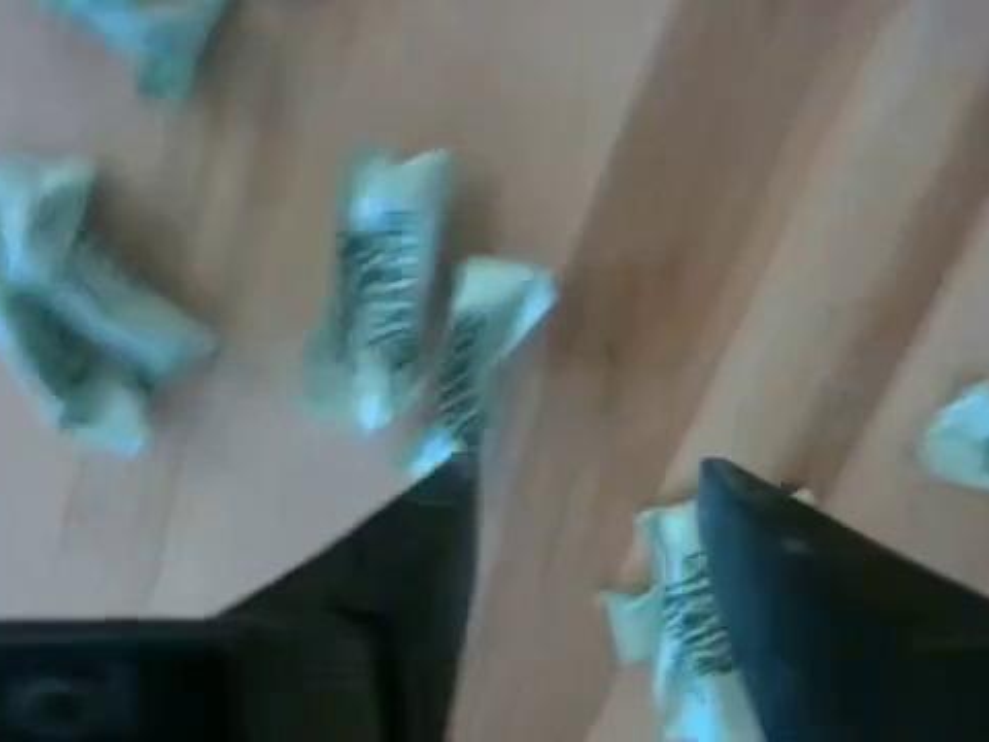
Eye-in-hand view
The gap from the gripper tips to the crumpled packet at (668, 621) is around 3in.
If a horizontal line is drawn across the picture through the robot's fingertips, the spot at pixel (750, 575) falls below it.
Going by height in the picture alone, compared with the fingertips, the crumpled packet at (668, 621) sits lower.
